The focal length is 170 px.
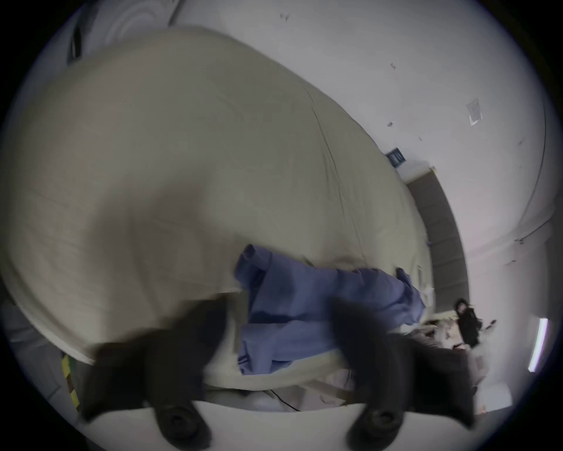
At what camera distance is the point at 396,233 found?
498 millimetres

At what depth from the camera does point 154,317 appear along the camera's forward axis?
96 millimetres

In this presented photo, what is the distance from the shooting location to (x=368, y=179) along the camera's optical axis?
47.2cm

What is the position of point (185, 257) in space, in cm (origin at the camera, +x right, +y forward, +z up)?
(-8.6, 13.0, -2.8)

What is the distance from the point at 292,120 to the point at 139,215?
341 millimetres

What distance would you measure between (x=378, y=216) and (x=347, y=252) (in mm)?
236

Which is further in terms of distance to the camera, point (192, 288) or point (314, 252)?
point (314, 252)

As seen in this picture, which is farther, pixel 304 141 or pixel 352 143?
pixel 352 143

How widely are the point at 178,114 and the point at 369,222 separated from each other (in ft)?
1.412

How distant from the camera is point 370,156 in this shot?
623mm

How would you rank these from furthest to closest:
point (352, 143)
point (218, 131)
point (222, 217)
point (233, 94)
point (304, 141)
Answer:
1. point (352, 143)
2. point (304, 141)
3. point (233, 94)
4. point (218, 131)
5. point (222, 217)

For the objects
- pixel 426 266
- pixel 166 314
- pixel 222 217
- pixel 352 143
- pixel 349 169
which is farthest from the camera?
pixel 426 266

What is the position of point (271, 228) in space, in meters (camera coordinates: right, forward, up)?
(-0.012, 0.194, -0.003)

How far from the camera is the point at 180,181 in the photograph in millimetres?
147

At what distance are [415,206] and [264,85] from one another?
1297 mm

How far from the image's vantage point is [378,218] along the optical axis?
16.41 inches

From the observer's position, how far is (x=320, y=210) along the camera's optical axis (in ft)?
0.848

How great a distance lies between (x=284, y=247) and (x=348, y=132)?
0.600 metres

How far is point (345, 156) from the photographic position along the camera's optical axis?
1.380ft

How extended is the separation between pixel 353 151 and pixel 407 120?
2.834ft

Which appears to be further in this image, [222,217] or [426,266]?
[426,266]

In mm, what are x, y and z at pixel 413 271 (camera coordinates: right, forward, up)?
(571, 559, -195)

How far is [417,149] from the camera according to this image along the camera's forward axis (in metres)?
0.961
